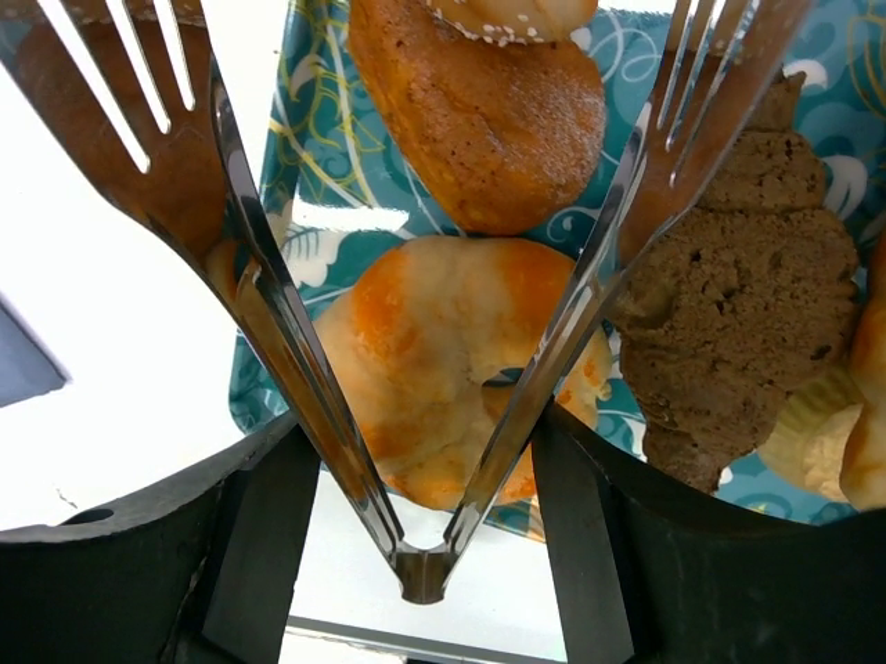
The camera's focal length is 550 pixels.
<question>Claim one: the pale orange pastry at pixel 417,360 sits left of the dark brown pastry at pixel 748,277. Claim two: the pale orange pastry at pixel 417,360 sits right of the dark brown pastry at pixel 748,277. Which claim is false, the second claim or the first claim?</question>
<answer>the second claim</answer>
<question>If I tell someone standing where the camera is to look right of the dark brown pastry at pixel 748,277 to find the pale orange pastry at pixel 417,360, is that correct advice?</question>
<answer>no</answer>
